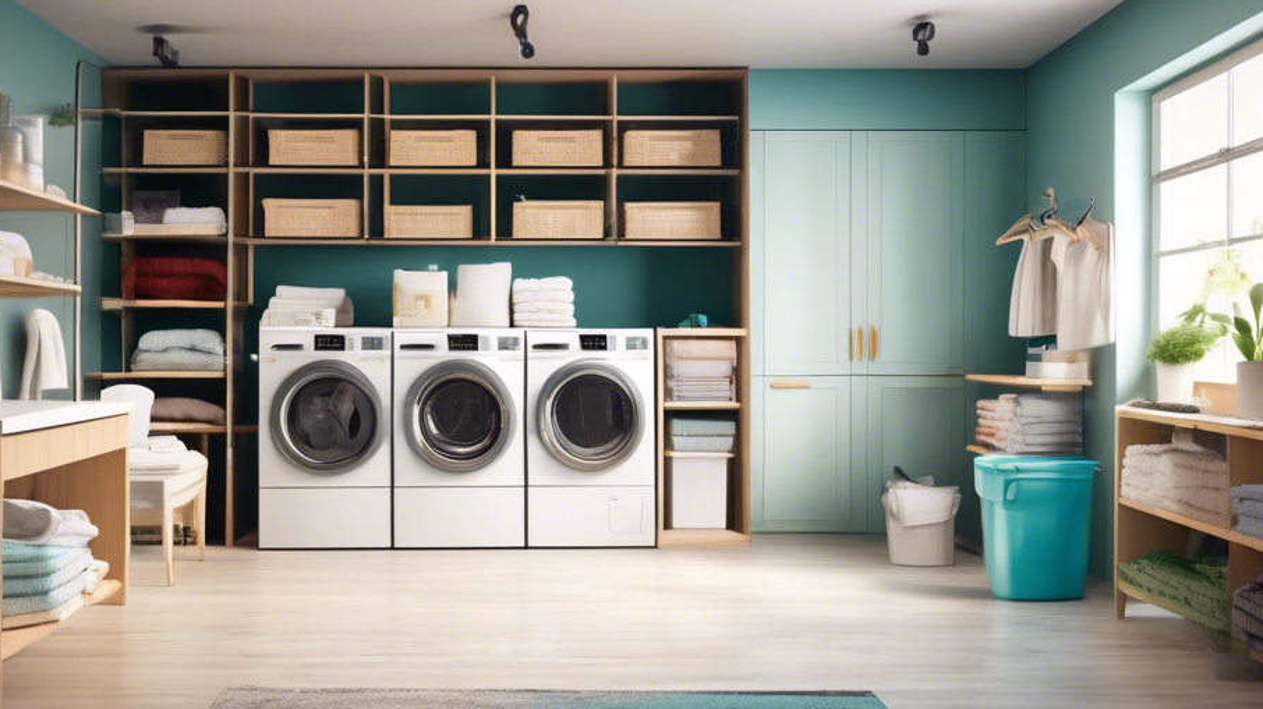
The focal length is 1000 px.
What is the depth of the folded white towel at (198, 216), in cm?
496.9
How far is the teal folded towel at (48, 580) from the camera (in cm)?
274.6
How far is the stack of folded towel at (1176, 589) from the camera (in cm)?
334.0
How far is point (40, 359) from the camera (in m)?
4.070
